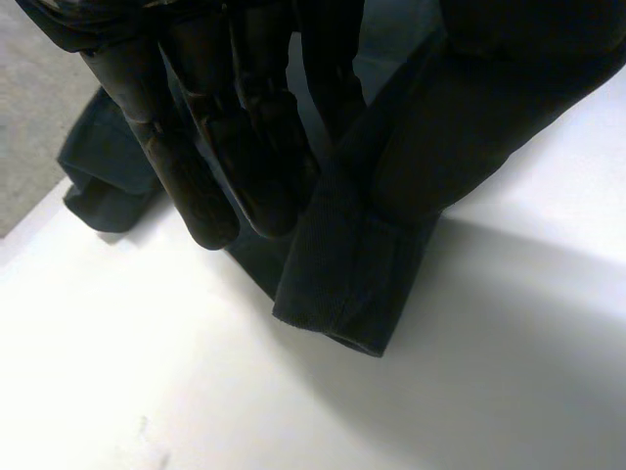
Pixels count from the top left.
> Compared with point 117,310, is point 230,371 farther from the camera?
no
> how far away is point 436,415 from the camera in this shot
102 millimeters
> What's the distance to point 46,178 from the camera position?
587 millimeters
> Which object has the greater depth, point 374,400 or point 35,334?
point 35,334
